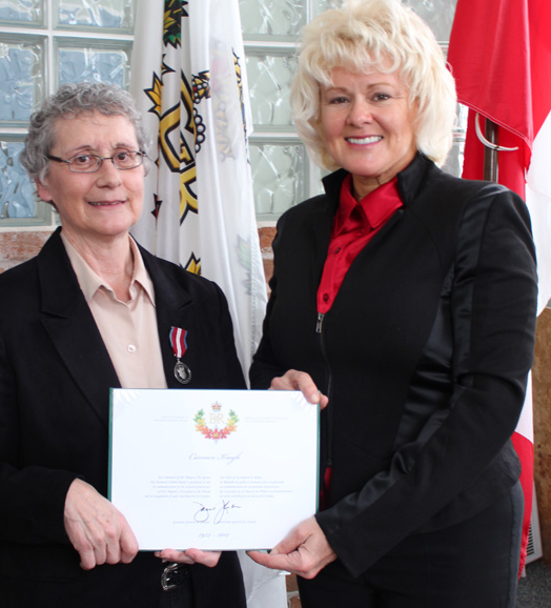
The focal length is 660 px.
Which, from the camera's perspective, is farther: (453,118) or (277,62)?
(277,62)

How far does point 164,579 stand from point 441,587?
0.54 metres

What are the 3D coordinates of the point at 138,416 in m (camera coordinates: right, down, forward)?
(-0.24, 0.20, 1.17)

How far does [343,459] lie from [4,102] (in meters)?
1.61

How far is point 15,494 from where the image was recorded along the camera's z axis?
3.81 ft

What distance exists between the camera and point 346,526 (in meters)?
1.16

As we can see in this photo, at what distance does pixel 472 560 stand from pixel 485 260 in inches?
21.1

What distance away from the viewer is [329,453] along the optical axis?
4.18 ft

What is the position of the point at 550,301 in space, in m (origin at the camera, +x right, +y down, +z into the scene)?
(1.29, -0.01, 3.16)

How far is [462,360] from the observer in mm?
1148

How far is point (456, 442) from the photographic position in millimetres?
1128

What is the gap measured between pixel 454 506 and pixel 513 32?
57.6 inches

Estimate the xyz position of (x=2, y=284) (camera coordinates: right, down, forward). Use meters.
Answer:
(-0.54, -0.04, 1.30)

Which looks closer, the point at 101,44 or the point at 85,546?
the point at 85,546

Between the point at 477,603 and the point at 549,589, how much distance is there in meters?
2.05

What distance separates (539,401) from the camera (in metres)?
3.14

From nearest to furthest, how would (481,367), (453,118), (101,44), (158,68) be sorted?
(481,367) → (453,118) → (158,68) → (101,44)

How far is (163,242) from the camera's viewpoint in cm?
186

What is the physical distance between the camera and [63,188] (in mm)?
1358

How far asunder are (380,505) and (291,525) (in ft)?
0.56

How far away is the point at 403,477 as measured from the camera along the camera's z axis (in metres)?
1.14

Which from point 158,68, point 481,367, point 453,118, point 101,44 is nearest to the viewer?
point 481,367
